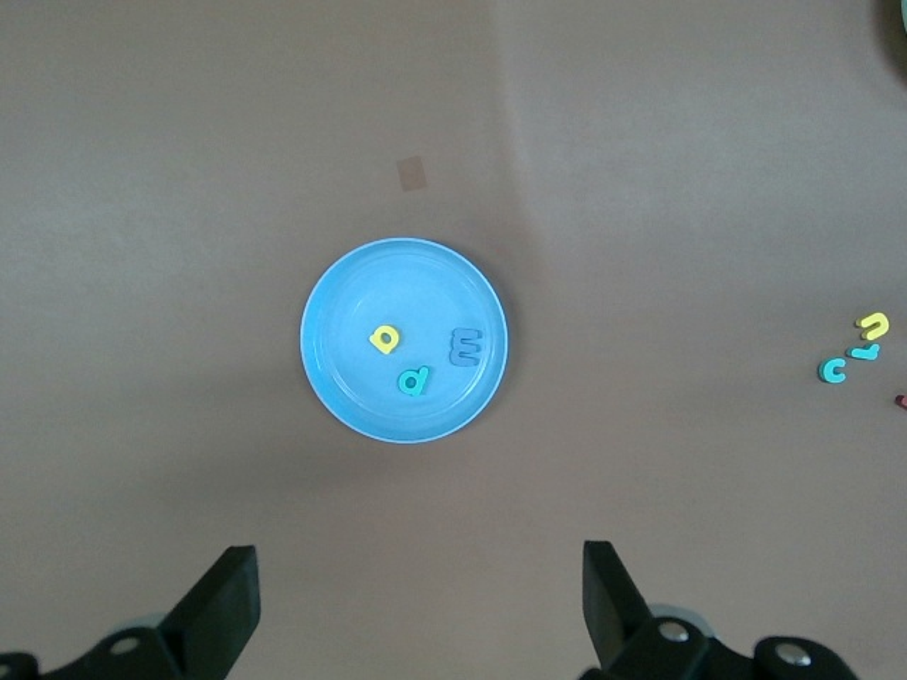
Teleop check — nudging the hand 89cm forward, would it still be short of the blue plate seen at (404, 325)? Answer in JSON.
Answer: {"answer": false}
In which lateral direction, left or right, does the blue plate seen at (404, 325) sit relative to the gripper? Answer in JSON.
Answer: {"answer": "left"}
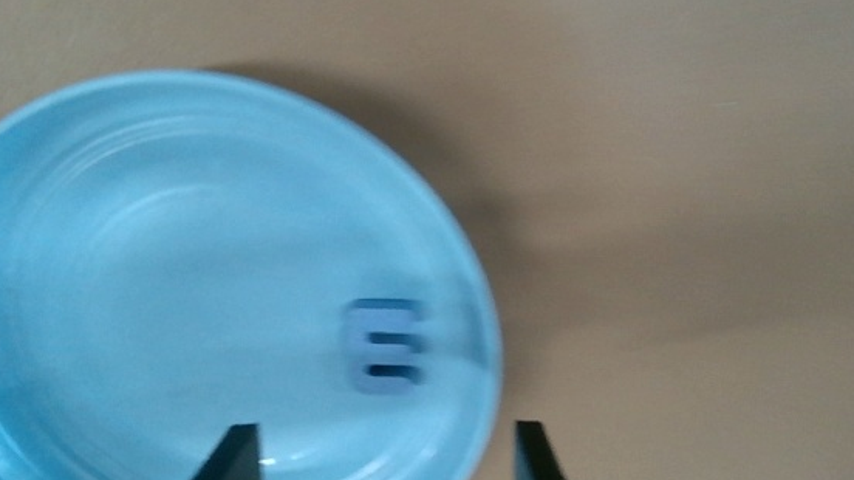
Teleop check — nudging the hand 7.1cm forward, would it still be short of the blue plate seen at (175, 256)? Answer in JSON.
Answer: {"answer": false}
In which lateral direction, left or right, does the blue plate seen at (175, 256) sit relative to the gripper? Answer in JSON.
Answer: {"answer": "left"}
